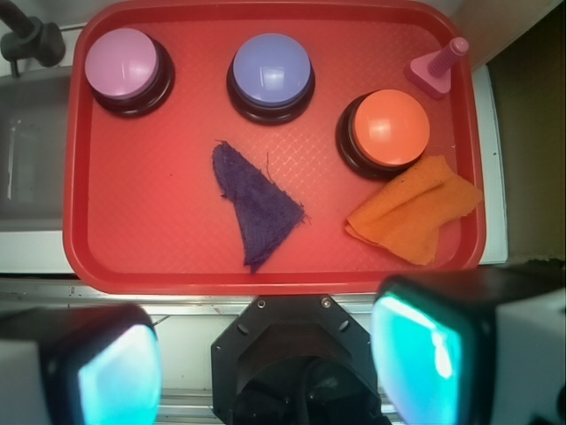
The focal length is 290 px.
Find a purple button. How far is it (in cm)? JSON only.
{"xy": [272, 65], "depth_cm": 27.1}
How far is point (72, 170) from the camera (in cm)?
27.7
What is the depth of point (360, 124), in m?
0.27
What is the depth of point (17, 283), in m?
0.29
